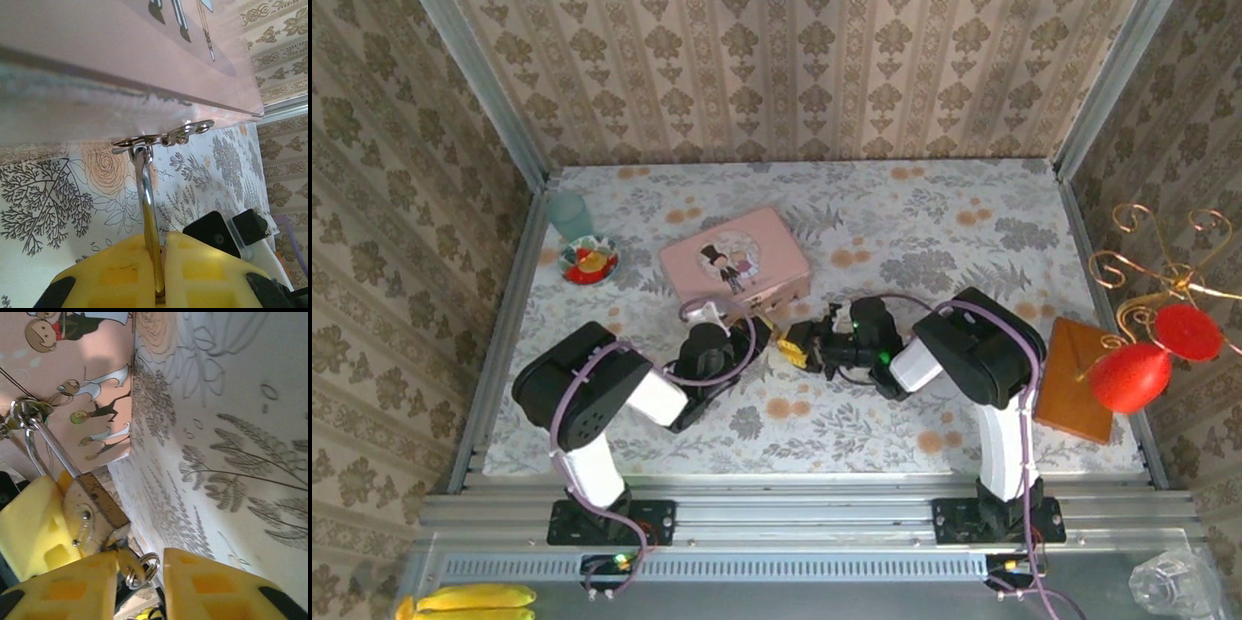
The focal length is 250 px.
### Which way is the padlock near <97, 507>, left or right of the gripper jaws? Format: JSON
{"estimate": "left"}

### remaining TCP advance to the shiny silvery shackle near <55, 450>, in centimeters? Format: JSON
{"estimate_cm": 2.7}

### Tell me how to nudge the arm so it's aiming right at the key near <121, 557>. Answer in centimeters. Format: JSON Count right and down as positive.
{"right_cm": -0.6, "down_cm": -0.6}

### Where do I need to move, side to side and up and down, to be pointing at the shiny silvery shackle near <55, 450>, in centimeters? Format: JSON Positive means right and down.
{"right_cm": -3.5, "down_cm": -3.4}

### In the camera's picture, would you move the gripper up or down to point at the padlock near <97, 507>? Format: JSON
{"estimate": "up"}

